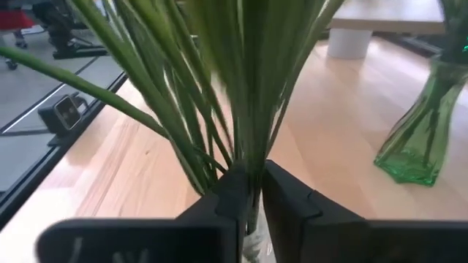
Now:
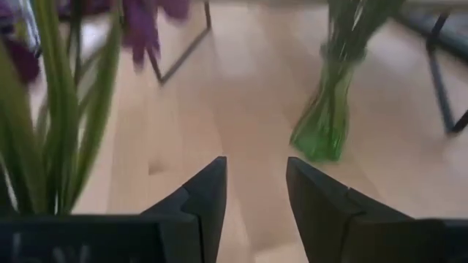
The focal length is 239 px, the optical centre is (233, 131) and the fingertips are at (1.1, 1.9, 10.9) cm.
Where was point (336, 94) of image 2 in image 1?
[442, 105]
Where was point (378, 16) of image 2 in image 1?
out of view
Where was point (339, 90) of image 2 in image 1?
[445, 101]
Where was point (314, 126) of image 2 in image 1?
[406, 143]
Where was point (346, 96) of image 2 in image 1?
[451, 108]
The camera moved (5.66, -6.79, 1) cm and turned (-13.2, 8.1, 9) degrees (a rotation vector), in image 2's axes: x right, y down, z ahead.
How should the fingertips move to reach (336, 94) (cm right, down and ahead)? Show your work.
Match in image 1: (442, 105)
Lens distortion: small
Corrected for the turn = (442, 105) rotated by (13.2, -8.1, -9) degrees = (389, 24)
Parallax in y = 24 - 94 = -70 px
Pixels from centre = 24 - 131 = -107 px
Depth = (focal length · move down - pixels from centre · move ahead) / parallax = (239 · (-6.79) - (-107) · 1) / (-70) = (-1622.81 - (-107)) / (-70) = -1515.81 / (-70) = 21.7 cm
Right of the camera = (x - centre x) · depth / focal length = (336 - 233) · 21.7 / 239 = 9.4 cm
Down from the camera = (y - centre y) · depth / focal length = (94 - 131) · 21.7 / 239 = -3.4 cm
From the fingertips = (right, down, depth) - fingertips = (9.4, -3.4, 21.7) - (1.1, 1.9, 10.9) = (8.3, -5.3, 10.8) cm
Between the fingers? no
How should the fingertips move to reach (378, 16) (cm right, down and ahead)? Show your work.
Match in image 1: out of view, so can't triangulate
Depth by eye ≈ 16.5 cm
Right of the camera ≈ 10.2 cm
Down from the camera ≈ -8.0 cm
From the fingertips = (right, down, depth) - fingertips = (10.2, -8.0, 16.5) - (1.1, 1.9, 10.9) = (9.1, -9.9, 5.6) cm
Between the fingers? no
